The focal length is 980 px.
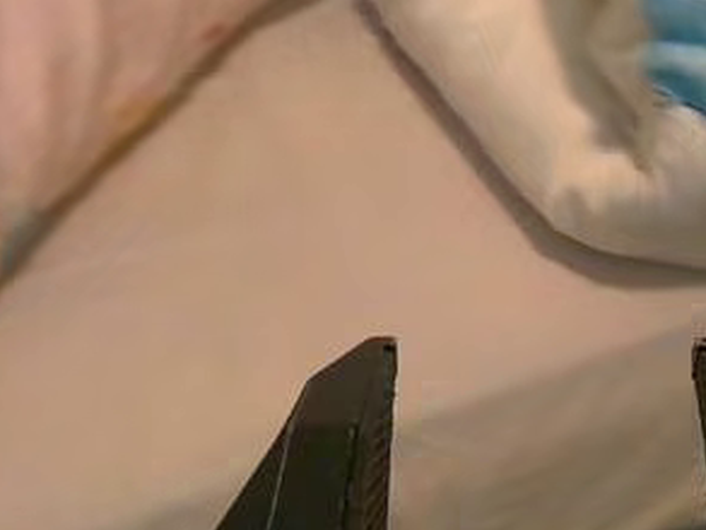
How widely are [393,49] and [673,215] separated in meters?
0.222

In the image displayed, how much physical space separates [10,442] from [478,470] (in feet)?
0.636

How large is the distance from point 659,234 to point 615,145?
4.7 cm

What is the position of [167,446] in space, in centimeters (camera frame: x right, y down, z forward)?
(-7.2, 7.1, 39.7)

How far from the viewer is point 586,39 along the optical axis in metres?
0.494

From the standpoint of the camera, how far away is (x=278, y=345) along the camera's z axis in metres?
0.434

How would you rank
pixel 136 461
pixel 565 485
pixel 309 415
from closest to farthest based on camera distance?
pixel 309 415
pixel 136 461
pixel 565 485

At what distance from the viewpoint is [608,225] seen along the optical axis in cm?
45.2

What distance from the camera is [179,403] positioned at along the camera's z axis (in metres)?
0.410

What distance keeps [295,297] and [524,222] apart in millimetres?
125

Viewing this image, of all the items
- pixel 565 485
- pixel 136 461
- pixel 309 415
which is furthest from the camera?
pixel 565 485

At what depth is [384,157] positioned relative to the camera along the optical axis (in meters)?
0.524

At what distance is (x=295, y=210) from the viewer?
1.614 ft

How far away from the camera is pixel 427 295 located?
46.1 centimetres

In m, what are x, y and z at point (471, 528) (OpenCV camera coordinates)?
(0.057, 0.126, 0.468)

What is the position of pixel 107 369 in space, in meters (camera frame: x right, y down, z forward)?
(-0.100, 0.043, 0.418)

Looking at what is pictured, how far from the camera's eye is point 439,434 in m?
0.427

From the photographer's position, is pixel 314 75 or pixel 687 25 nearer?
pixel 687 25

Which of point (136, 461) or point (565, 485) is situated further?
point (565, 485)

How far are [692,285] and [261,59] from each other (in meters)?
0.276

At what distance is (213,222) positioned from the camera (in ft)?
1.581
